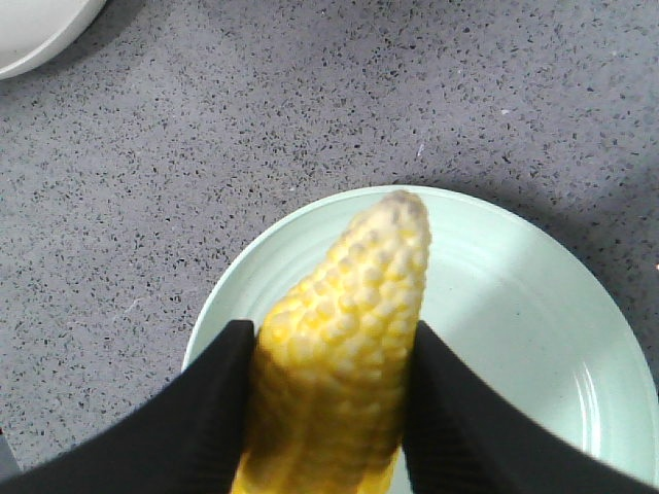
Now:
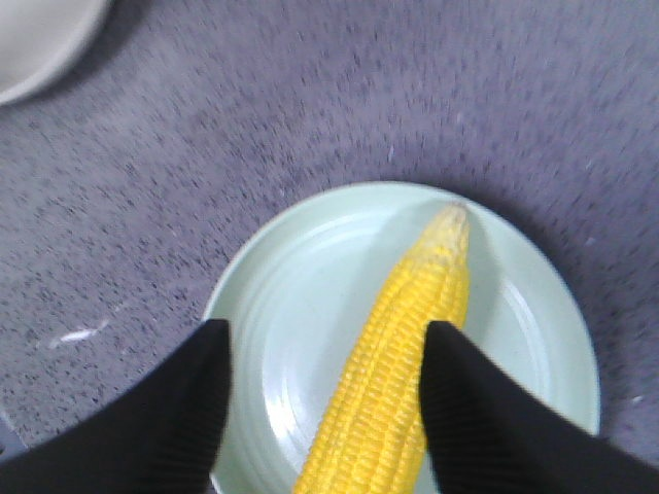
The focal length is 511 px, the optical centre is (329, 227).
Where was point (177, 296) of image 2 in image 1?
[172, 298]
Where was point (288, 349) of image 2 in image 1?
hidden
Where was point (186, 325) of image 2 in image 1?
[180, 331]
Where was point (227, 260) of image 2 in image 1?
[227, 262]
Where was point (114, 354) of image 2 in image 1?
[103, 356]
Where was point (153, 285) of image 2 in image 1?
[148, 284]
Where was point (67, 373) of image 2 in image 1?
[54, 372]
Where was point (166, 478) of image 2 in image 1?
on the gripper
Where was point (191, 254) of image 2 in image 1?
[189, 253]
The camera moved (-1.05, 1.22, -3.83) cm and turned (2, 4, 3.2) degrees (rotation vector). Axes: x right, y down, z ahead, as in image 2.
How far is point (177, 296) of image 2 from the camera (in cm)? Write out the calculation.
Same point in image 1: (172, 298)
Lens distortion: small
With the camera's turn undone = (172, 298) rotated by (-2, -4, -3.2) degrees = (136, 328)
Disparity in x = 136 − 177 = -41 px
Pixels from centre = 136 − 329 = -193 px
Depth = (focal length × move right − pixels from centre × move ahead) / disparity = (511 × (-1.05) − (-193) × (-3.83)) / (-41) = (-536.55 − 739.19) / (-41) = -1275.74 / (-41) = 31.1 cm
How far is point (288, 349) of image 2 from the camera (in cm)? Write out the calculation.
Same point in image 1: hidden, so can't triangulate
Estimated depth ≈ 28.1 cm
